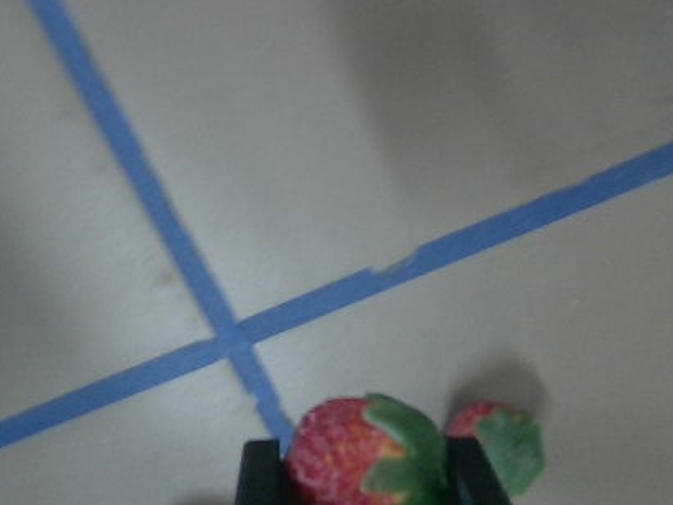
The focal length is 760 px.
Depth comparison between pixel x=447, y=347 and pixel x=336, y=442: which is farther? Pixel x=447, y=347.
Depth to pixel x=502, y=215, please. About 24.3 cm.
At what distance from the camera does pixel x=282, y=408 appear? About 26.7 cm.
